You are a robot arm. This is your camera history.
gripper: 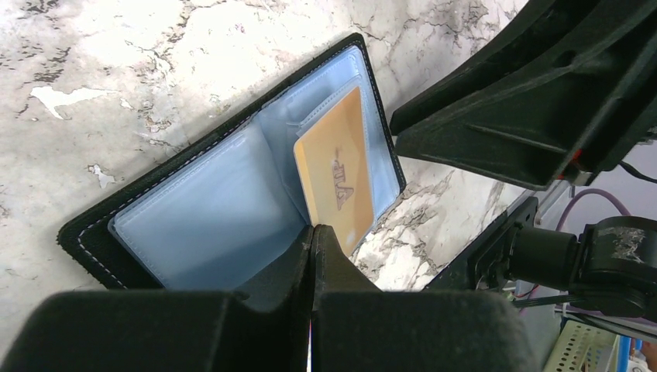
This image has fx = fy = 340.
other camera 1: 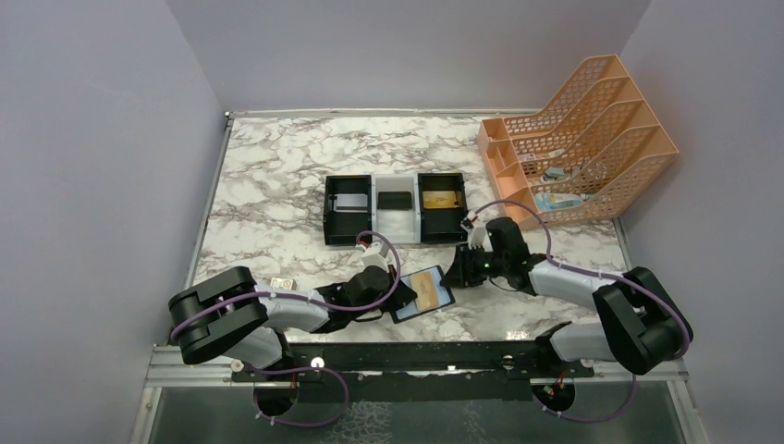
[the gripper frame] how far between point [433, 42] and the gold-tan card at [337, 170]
0.150 m

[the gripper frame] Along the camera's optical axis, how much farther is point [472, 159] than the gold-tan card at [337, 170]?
0.027 m

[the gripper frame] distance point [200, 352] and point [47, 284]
0.106 m

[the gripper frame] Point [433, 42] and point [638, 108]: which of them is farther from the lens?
point [433, 42]

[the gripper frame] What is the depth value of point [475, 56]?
0.179 m

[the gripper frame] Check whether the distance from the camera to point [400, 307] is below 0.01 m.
no

